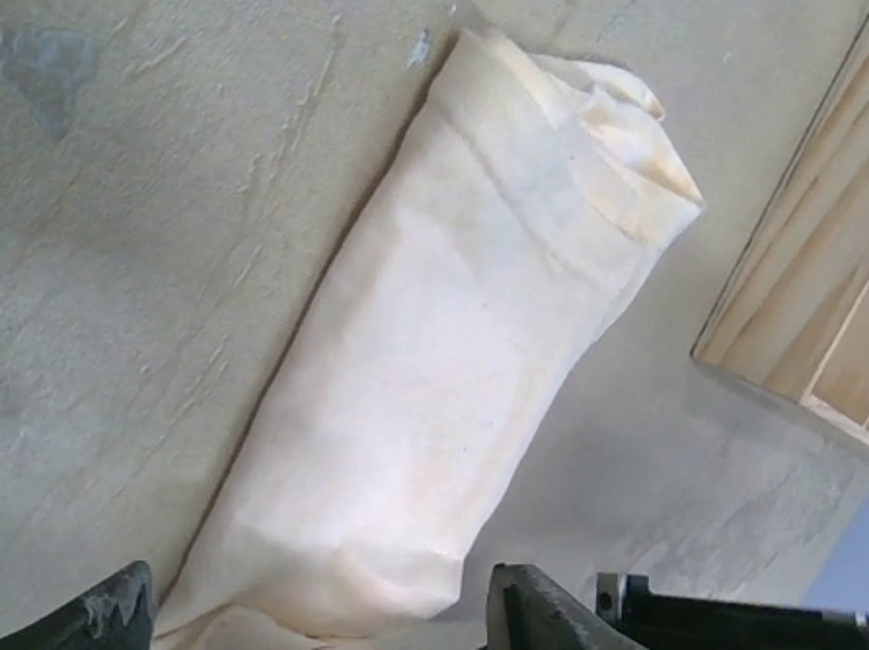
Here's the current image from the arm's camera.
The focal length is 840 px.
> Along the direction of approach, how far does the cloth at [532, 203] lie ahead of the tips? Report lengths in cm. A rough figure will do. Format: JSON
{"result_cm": 11}
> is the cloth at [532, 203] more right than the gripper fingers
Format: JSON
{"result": true}
